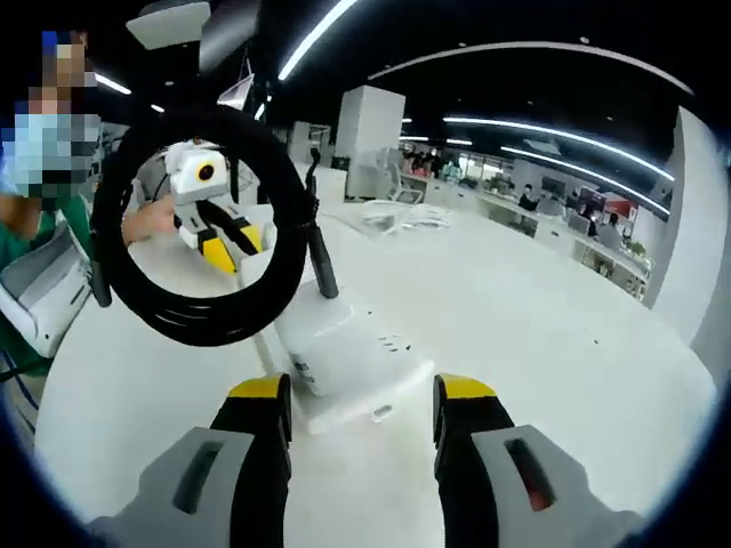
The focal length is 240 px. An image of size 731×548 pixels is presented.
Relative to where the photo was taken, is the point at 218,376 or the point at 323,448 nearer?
the point at 323,448

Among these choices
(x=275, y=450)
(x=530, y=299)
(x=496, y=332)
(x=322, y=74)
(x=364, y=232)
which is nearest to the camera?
(x=275, y=450)

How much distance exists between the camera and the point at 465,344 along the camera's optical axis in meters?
0.203

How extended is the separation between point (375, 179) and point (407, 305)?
4.256 metres

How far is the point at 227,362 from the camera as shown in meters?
0.161

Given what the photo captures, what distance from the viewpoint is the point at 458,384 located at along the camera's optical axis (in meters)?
0.092

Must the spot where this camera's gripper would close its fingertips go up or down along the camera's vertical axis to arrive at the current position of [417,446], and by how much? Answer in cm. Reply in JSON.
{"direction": "down", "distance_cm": 4.7}

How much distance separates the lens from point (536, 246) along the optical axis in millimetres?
654

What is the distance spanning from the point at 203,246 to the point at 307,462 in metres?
0.231

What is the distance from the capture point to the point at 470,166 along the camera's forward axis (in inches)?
180.85

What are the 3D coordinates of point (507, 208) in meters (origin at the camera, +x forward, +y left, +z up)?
(2.127, -1.497, 0.681)

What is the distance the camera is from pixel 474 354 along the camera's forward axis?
0.191m

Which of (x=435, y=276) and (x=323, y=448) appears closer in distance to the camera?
(x=323, y=448)

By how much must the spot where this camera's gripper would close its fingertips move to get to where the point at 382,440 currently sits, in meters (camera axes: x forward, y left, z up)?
(-0.010, 0.000, -0.043)

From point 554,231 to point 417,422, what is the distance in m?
2.220

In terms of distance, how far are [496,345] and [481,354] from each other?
0.027 metres

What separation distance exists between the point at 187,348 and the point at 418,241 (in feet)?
1.367

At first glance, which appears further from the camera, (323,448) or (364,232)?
(364,232)

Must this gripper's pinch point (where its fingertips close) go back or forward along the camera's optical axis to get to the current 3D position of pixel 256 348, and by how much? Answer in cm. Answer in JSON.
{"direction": "forward", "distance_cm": 4.9}

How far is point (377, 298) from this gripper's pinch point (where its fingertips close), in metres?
0.131

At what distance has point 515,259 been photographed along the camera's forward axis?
1.531 feet

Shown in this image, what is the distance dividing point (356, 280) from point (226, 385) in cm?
18.6

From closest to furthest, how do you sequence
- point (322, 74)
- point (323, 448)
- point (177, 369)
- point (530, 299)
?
point (323, 448), point (177, 369), point (530, 299), point (322, 74)

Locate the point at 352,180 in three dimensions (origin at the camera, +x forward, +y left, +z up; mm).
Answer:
(4381, 211, 1775)

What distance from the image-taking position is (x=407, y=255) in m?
0.387

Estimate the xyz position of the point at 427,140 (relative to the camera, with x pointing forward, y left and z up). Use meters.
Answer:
(4.761, -1.457, 3.016)

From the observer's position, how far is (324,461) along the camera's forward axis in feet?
0.334
